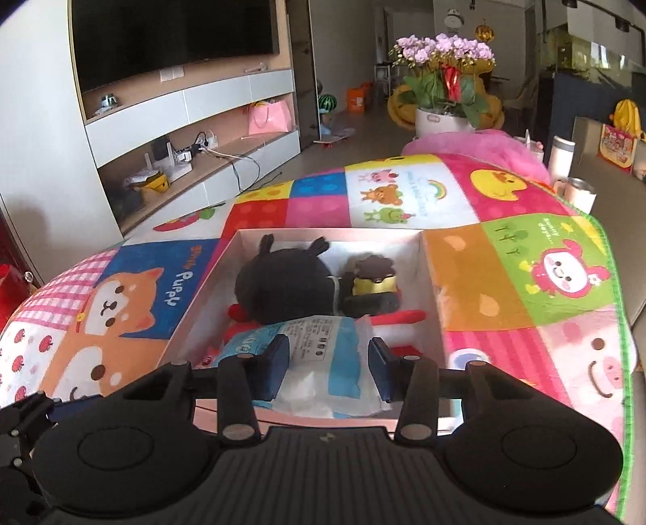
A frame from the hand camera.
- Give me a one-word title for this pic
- Toys
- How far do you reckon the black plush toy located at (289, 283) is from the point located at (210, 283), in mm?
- ~75 mm
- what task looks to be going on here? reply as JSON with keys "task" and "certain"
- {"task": "gripper reaching toward items in an open box, possibly to pick one up or put one in", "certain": false}
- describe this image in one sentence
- A black gripper faces a shallow open box holding a black plush toy, a smaller dark toy and a blue and white packet, set on a colorful cartoon patchwork cover in a living room.
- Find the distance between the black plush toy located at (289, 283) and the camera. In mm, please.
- ~246 mm
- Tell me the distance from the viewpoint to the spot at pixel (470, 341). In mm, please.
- ~267 mm
